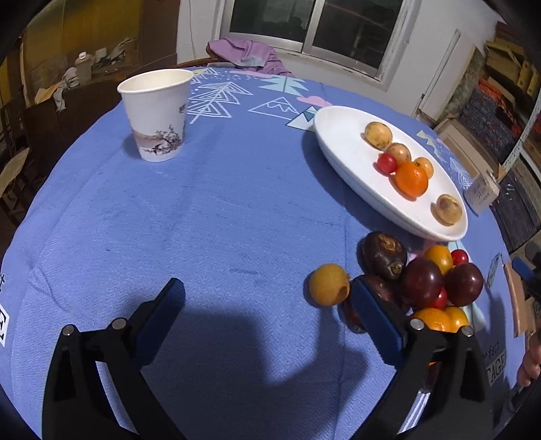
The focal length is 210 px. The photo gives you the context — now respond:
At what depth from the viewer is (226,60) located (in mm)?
774

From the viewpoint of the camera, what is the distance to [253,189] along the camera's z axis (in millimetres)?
184

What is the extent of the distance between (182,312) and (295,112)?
31.3cm

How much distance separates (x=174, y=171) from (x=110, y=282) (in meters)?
0.12

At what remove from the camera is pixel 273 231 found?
16.3 cm

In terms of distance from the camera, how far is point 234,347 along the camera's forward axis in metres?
0.11

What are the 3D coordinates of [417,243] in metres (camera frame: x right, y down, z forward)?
(0.165, 0.023, 0.186)

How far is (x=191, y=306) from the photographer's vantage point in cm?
11.7

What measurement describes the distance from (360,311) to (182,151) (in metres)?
0.21

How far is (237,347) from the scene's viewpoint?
108 millimetres

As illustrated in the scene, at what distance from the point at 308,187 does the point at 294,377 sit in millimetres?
164

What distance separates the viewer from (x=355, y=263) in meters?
0.16

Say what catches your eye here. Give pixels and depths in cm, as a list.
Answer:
- red tomato (386, 163): 22.0 cm
- small yellow-orange fruit (329, 285): 12.3 cm
- tablecloth (203, 220): 15.5 cm

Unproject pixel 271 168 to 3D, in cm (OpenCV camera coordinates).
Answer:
(0.4, -5.5, 20.6)

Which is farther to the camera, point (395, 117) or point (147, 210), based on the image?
point (395, 117)

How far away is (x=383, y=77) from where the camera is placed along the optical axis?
1.01 m

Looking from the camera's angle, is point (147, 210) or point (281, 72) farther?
point (281, 72)
